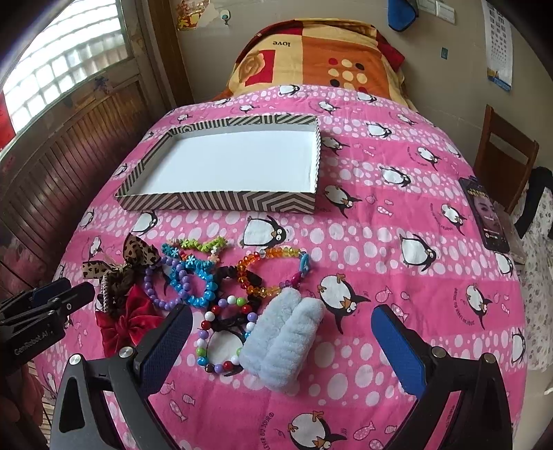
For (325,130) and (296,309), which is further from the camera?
(325,130)

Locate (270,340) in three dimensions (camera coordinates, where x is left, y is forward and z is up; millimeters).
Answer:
(6, 153, -73)

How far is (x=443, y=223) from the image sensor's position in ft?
0.788

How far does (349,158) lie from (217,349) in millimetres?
334

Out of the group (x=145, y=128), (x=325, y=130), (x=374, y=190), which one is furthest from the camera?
(x=145, y=128)

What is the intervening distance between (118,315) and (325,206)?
0.290 m

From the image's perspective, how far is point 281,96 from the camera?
42.9 cm

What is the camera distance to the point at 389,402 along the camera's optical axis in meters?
0.135

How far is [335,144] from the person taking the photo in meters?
0.347

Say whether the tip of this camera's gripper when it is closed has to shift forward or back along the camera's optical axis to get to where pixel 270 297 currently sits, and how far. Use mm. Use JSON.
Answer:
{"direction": "forward", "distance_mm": 76}

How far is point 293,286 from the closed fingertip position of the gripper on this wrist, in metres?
0.082

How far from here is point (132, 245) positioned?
19.7 cm

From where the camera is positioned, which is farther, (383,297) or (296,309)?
(383,297)

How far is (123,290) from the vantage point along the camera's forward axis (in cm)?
19.7

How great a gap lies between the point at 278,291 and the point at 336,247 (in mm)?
83

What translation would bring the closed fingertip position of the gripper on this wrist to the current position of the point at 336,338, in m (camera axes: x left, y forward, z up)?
(-0.052, 0.049, -0.049)

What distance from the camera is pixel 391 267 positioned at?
8.37 inches

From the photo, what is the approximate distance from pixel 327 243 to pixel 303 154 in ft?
0.587

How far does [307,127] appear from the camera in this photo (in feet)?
1.207

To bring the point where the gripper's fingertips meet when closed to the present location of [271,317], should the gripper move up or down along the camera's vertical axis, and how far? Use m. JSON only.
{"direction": "down", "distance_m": 0.021}

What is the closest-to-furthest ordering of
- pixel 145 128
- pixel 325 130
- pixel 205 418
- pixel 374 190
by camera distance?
pixel 205 418 < pixel 374 190 < pixel 325 130 < pixel 145 128

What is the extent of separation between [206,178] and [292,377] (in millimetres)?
303

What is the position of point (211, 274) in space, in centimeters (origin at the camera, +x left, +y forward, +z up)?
(7.3, 22.4, -3.1)

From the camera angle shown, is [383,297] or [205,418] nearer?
[205,418]

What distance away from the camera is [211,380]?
0.163 m

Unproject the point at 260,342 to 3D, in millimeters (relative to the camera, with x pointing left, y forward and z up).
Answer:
(14, 154, -75)

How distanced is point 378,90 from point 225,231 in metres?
0.547
